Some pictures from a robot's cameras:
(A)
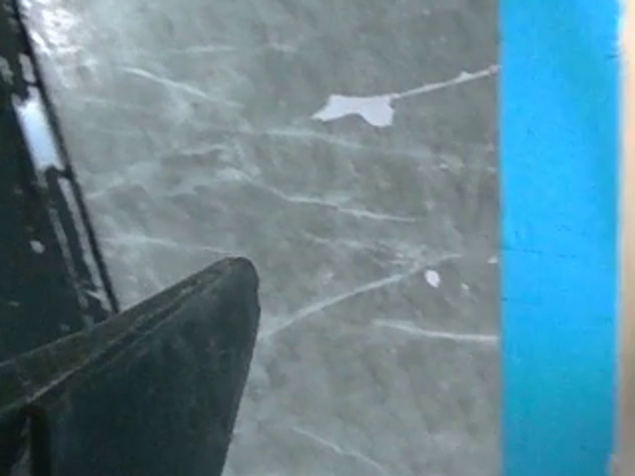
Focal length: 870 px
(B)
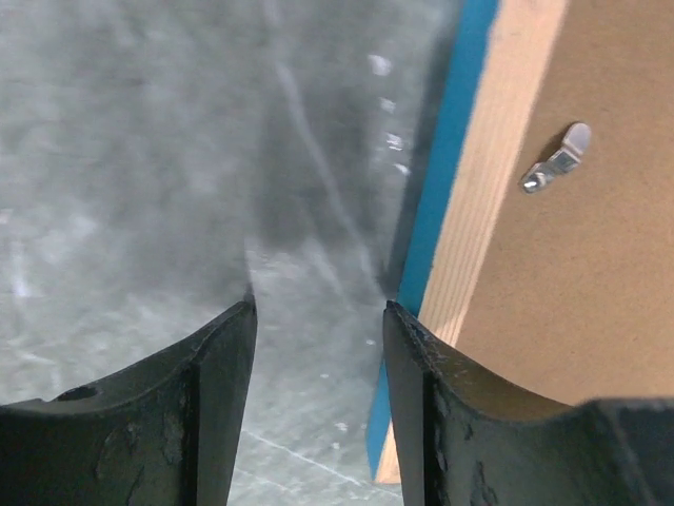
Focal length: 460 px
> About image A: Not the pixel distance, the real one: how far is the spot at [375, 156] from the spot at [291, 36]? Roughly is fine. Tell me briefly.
0.06m
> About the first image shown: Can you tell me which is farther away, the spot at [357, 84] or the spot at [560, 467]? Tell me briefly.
The spot at [357, 84].
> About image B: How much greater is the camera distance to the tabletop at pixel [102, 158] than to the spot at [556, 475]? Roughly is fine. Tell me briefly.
About 0.08m.
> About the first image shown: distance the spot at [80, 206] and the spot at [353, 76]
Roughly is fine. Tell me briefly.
Estimated: 0.13m.
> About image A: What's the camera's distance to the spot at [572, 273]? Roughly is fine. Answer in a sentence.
The spot at [572, 273] sits about 0.12m away.
